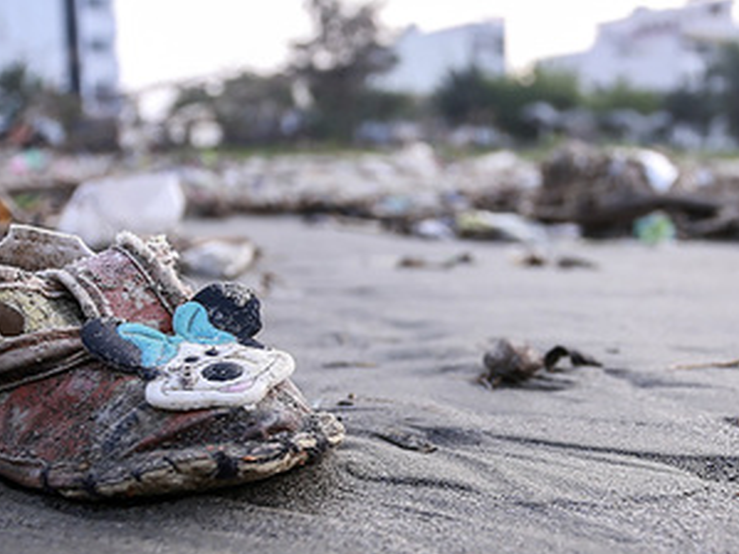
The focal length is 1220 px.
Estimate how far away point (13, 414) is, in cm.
32.1
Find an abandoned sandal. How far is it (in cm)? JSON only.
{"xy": [82, 374], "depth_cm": 31.8}
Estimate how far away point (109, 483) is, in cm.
29.6
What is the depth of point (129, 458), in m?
0.299
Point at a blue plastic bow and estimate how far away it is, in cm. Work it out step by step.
Position in the image: (171, 342)
Edge pixels: (122, 337), (228, 335)
Span in the image = sqrt((228 - 122)^2 + (337 - 335)^2) = 106 px
Physical span: about 2.8 cm
Distance from the camera = focal length * physical span / span in the image = 1220 * 2.8 / 106 = 32.2 cm
